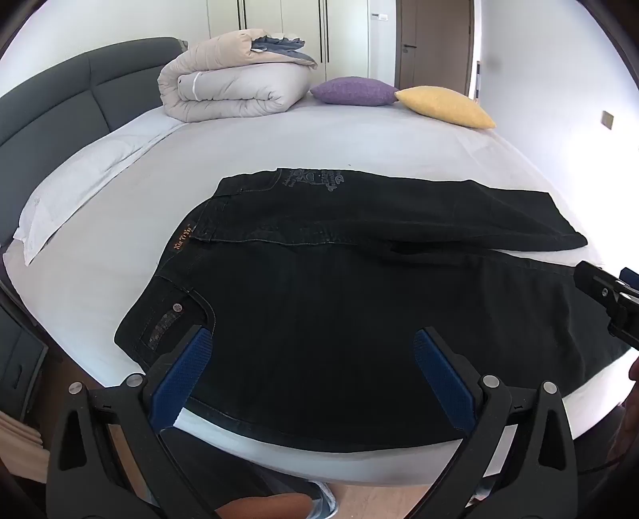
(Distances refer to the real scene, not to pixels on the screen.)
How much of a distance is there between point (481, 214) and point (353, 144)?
41.5 cm

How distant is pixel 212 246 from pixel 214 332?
14.3 centimetres

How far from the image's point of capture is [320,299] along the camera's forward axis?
290 mm

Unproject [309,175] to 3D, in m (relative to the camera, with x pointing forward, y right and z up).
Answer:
(0.482, -0.014, 0.177)

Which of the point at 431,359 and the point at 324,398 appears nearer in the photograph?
the point at 431,359

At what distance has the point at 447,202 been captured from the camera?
42.4 centimetres

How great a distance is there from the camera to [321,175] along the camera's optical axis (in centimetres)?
48.3

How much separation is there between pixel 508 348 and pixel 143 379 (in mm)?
343

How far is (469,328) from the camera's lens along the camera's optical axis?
248mm

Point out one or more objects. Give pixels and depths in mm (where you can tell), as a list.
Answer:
- purple pillow (351, 91): 963 mm
- dark headboard (52, 108)
- yellow pillow (443, 106): 811 mm
- white bed (320, 136): 709 mm
- rolled beige duvet (236, 84): 863 mm

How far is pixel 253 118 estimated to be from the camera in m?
0.933

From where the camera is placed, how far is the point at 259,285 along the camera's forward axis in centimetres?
30.7

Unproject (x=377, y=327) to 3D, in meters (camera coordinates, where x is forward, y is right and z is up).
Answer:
(0.264, 0.066, -0.070)

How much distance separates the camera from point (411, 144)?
25.74 inches

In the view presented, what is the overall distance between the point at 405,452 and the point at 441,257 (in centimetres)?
25.1

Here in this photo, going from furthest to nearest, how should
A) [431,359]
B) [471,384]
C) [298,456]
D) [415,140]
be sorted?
[415,140]
[298,456]
[431,359]
[471,384]

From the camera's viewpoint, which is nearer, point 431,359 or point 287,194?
point 431,359

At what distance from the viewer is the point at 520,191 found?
46.6cm
